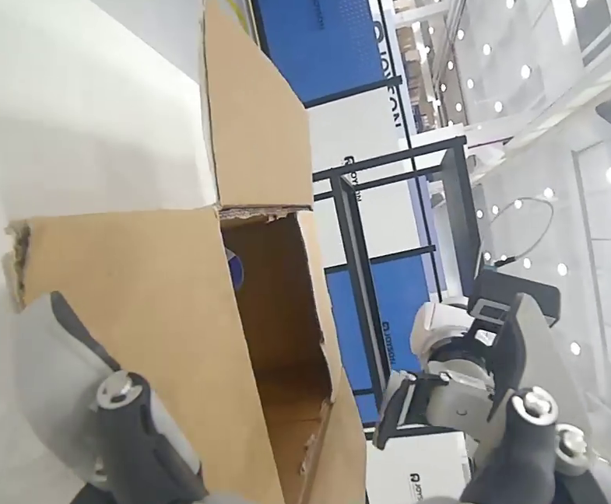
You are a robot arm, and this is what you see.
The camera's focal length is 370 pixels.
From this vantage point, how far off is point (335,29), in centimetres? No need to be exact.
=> 303
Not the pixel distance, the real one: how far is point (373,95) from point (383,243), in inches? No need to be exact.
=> 46
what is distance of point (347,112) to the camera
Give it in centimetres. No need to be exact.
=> 303
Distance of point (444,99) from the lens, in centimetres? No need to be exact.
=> 508
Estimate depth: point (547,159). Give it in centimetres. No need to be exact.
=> 524
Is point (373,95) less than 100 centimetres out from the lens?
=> No.
